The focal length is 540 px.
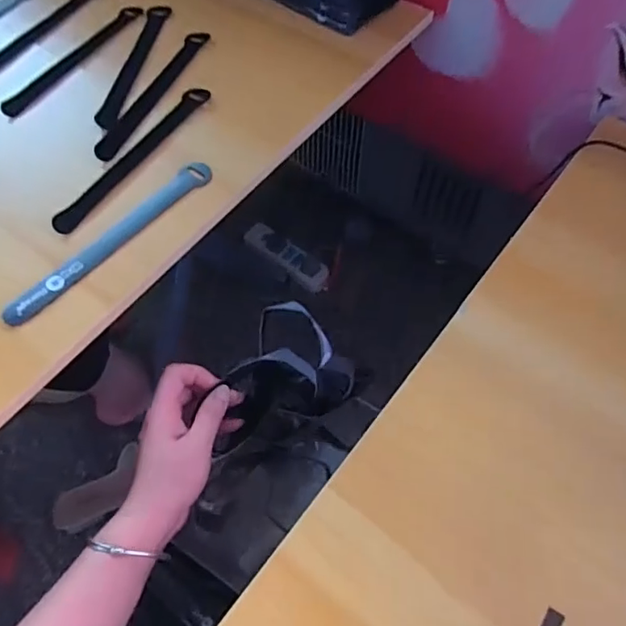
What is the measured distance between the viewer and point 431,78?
719mm

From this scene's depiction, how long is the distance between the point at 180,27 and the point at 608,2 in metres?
0.46

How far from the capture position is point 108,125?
0.52 meters

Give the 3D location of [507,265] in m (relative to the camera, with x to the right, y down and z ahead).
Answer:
(0.166, -0.041, 0.467)

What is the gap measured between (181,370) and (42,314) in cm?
10.9

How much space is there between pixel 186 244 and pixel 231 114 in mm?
156

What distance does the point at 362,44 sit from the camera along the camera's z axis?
1.949 ft

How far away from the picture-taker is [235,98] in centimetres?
53.8

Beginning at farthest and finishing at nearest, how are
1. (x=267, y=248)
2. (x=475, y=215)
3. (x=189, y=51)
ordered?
(x=267, y=248) > (x=475, y=215) > (x=189, y=51)

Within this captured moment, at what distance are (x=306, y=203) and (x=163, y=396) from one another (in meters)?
0.85

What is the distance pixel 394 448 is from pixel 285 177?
2.958 feet

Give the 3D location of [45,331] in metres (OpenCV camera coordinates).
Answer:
(-0.193, 0.014, 0.393)

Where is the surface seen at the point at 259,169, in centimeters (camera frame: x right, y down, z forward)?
(-4.8, -12.9, 48.8)

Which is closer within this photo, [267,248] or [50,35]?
[50,35]

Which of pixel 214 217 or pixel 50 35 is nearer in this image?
pixel 214 217

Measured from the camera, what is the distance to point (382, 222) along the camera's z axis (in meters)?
1.14

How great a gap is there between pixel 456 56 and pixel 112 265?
509 millimetres

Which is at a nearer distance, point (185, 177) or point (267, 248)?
point (185, 177)

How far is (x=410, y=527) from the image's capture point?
359mm

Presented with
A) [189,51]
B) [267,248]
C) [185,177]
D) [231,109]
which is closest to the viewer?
[185,177]

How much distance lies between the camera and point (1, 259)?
1.385 feet

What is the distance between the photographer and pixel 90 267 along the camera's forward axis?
1.393 ft

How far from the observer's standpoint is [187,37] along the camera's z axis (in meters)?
0.61
